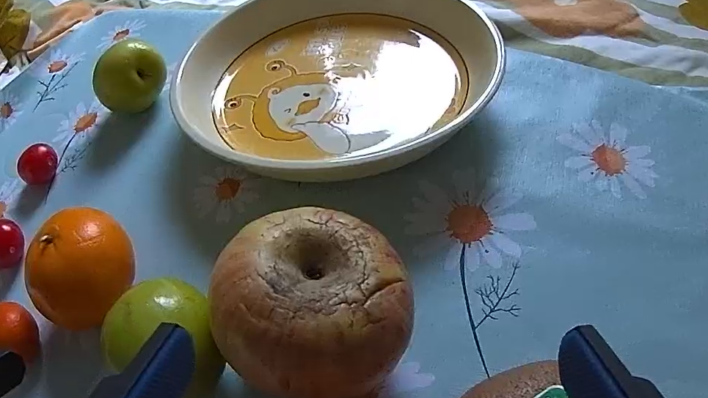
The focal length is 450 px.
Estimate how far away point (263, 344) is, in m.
0.126
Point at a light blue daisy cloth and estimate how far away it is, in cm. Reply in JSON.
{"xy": [676, 221], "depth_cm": 20.6}
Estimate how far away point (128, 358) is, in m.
0.137
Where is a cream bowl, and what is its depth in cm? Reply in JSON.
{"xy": [419, 3], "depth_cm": 30.4}
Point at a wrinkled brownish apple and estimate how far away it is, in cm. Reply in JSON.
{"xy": [309, 291], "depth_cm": 13.3}
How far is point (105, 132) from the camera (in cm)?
28.3
